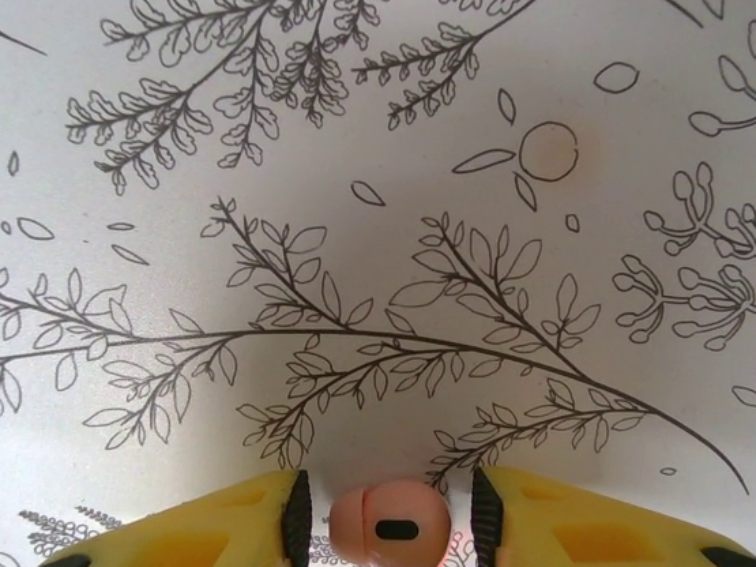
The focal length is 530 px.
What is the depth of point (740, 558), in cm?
6.0
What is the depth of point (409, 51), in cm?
7.4
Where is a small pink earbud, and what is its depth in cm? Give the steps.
Position in the image: (390, 528)
Endpoints: (368, 566), (442, 497)
Span in the image = sqrt((442 - 368)^2 + (566 - 497)^2) = 101 px
Actual span: about 1.7 cm
Distance = focal length * actual span / span in the image = 530 * 1.7 / 101 = 8.9 cm
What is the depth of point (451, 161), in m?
0.079
